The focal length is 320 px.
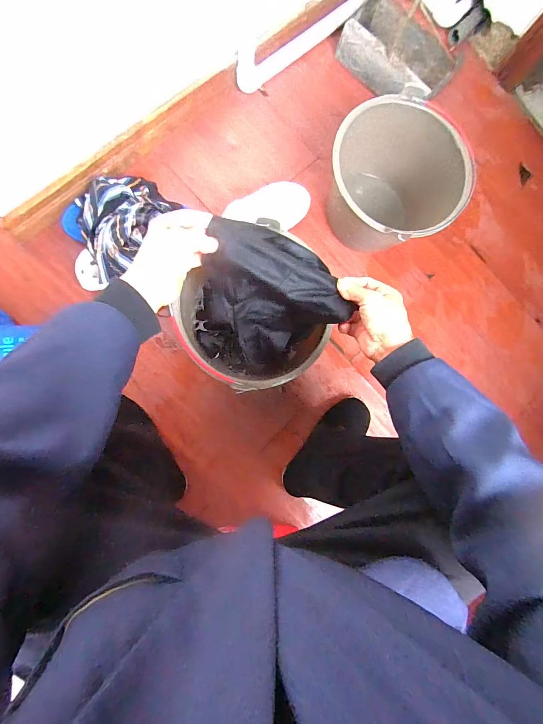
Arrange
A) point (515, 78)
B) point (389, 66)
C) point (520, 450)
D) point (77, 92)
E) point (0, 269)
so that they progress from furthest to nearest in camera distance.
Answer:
point (515, 78) → point (389, 66) → point (0, 269) → point (77, 92) → point (520, 450)

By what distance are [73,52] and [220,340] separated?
534 millimetres

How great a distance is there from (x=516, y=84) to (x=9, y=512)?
1260 mm

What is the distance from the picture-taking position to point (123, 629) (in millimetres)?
150

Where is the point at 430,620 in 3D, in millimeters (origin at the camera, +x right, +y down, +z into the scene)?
(89, 144, 179)

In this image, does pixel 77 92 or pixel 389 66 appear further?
pixel 389 66

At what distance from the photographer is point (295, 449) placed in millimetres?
700

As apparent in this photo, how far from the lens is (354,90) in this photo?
0.763 m

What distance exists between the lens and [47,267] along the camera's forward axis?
66.4 centimetres

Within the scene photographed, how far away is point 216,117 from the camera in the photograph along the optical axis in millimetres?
692

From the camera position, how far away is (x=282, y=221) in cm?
69.3

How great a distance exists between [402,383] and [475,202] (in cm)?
71.3

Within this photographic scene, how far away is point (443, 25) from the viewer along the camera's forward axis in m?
0.801

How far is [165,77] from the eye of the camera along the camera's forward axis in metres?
0.635

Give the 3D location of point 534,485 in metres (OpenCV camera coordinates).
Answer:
(0.212, 0.099, 0.258)

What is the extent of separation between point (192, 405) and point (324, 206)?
54.2 centimetres

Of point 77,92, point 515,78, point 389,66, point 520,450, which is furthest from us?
point 515,78

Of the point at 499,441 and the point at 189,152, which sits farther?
the point at 189,152

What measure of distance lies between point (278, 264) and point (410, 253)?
50.5 centimetres

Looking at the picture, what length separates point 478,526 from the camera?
0.274 meters

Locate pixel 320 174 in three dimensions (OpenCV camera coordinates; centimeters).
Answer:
(11.5, -44.0, 74.9)

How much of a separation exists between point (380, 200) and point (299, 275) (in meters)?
0.468

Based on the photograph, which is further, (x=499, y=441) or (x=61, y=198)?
(x=61, y=198)
